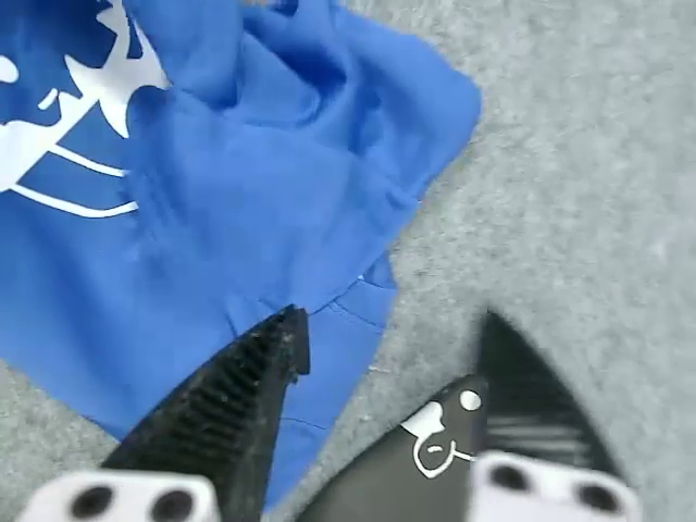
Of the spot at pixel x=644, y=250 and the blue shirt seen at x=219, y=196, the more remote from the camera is the spot at pixel x=644, y=250.
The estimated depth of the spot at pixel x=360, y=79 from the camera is 22.0 centimetres.
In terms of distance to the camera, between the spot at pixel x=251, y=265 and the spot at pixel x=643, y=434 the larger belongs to the spot at pixel x=643, y=434.
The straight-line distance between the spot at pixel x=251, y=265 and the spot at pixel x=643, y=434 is 28.9 centimetres.
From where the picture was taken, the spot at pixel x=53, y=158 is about 20.2 centimetres away.
